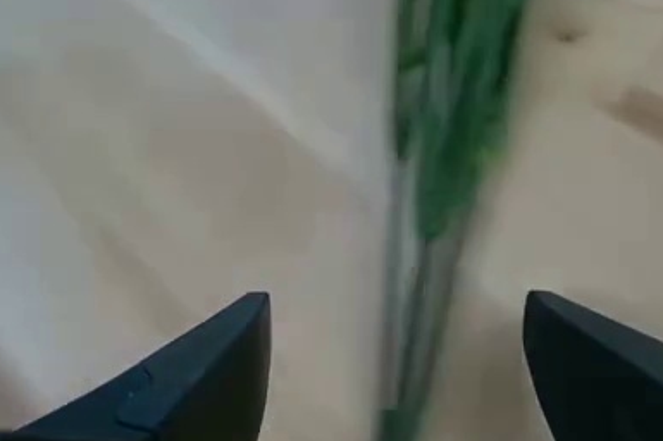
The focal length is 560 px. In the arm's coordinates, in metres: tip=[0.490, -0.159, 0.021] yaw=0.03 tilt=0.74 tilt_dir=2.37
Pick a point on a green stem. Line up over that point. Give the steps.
Green stem: at (433, 236)
Spot straight below the gripper: (454, 314)
Error right in the picture ≈ -0.005 m
Error up in the picture ≈ 0.018 m
Picture right, in the arm's axes = (cos(yaw), sin(yaw)) = (cos(0.03), sin(0.03)) = (1.000, 0.030)
Picture up, in the arm's axes = (-sin(yaw), cos(yaw)) = (-0.030, 1.000)
Move = error right × picture right + error up × picture up = -0.005 × (1.000, 0.030) + 0.018 × (-0.030, 1.000) = (-0.006, 0.018) m
Goal = tip + move = (0.490, -0.159) + (-0.006, 0.018) = (0.484, -0.141) m
Distance to move = √((-0.006)² + 0.018²) = 0.019 m
Lined up before the move (within 0.02 m)? 0.019 < 0.02, so yes
